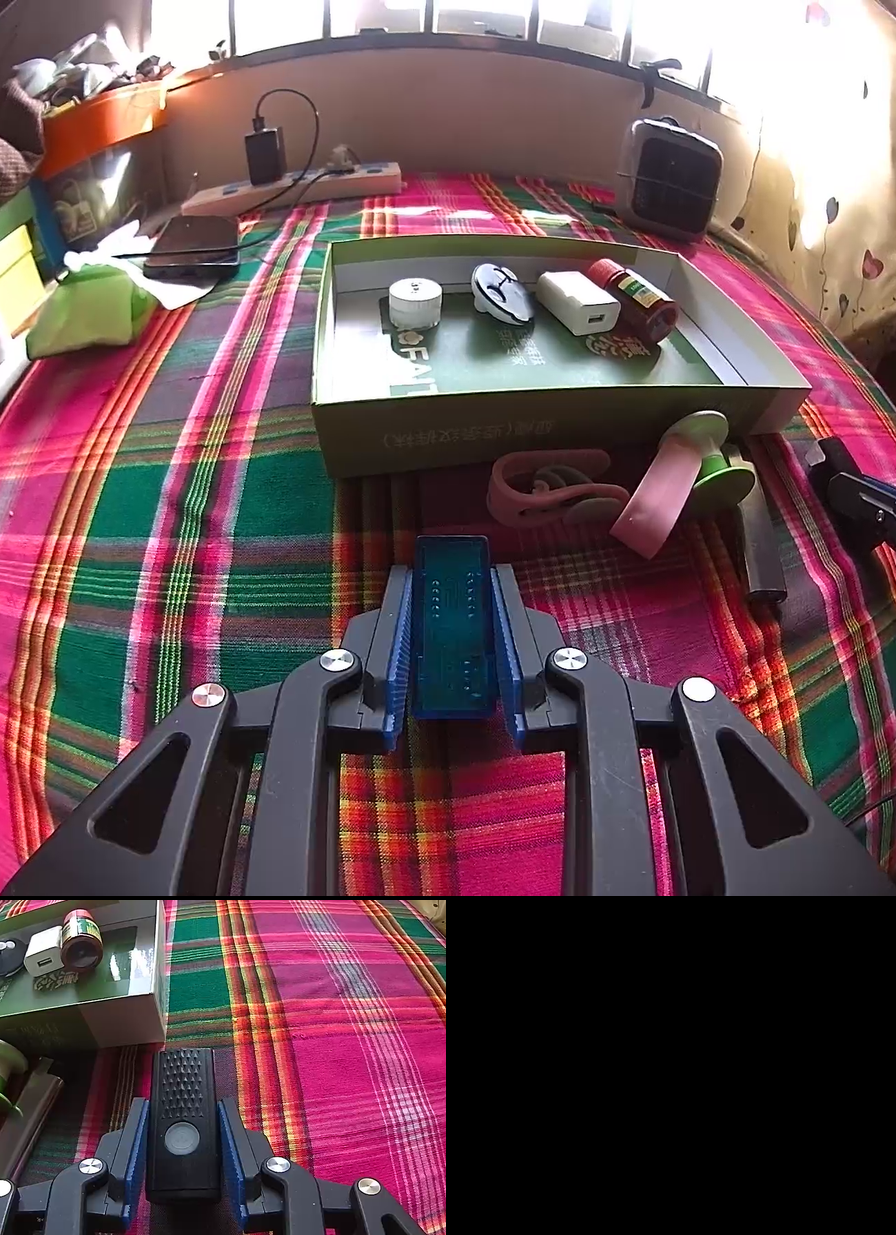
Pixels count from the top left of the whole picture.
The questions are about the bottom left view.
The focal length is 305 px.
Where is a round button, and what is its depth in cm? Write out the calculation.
Pixel: (182, 1139)
Endpoints: (164, 1138), (199, 1138)
Apparent size = 199 − 164 = 35 px
Real size ≈ 1.2 cm
Depth = focal length × real size / apparent size = 305 × 1.2 / 35 = 10.5 cm
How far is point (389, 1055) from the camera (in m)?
0.13
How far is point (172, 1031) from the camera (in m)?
0.17
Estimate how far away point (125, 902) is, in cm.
24.2
